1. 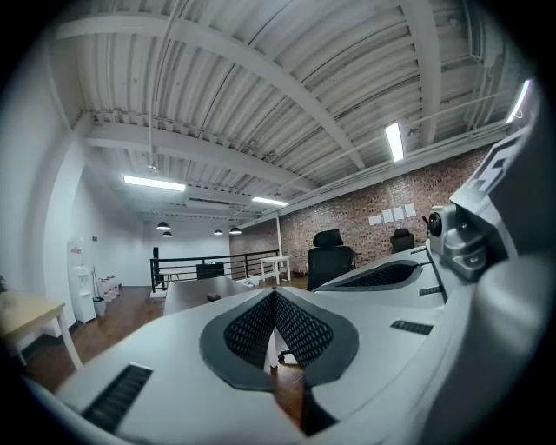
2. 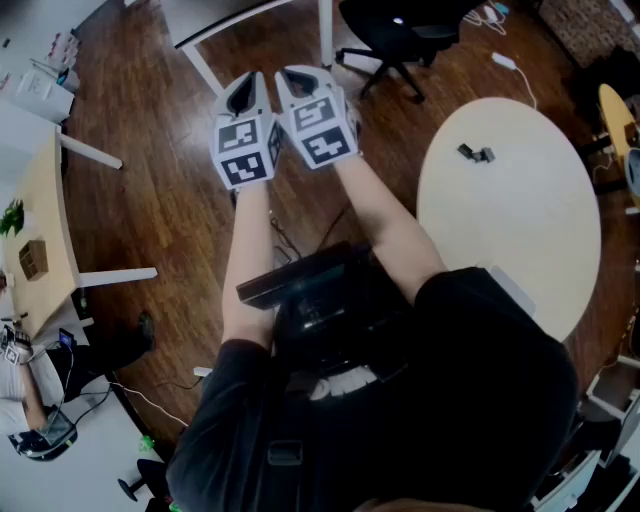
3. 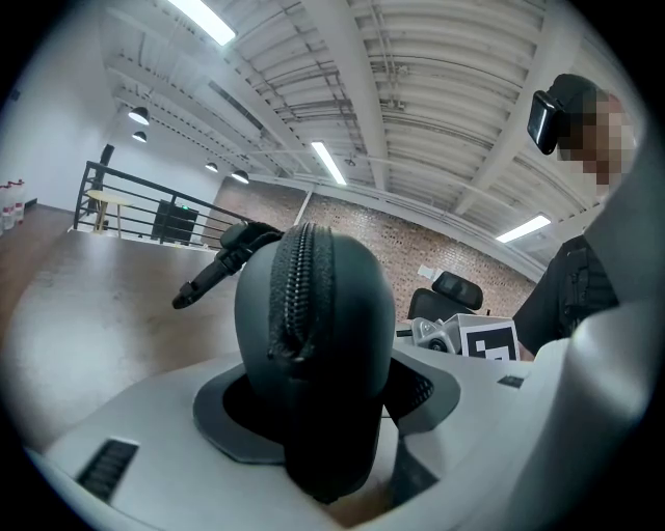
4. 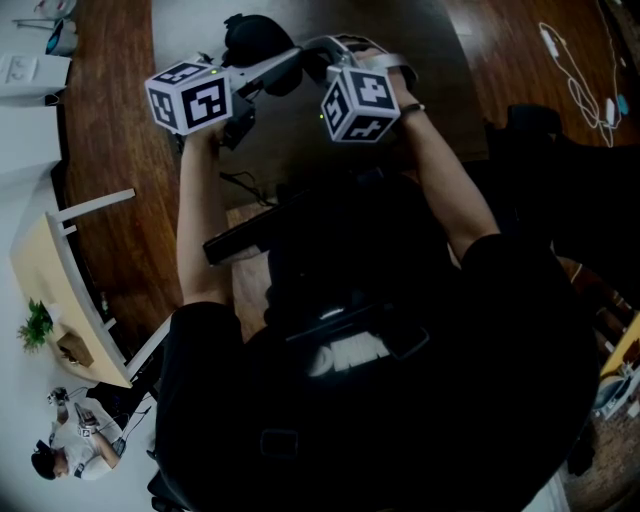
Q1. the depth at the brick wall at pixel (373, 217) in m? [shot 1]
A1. Roughly 2.94 metres

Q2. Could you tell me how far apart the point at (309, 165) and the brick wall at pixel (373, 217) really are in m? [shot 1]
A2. Roughly 2.17 metres

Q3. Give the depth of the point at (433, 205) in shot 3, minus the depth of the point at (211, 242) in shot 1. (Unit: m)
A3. -3.41 metres

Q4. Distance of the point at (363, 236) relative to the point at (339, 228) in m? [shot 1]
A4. Roughly 0.75 metres

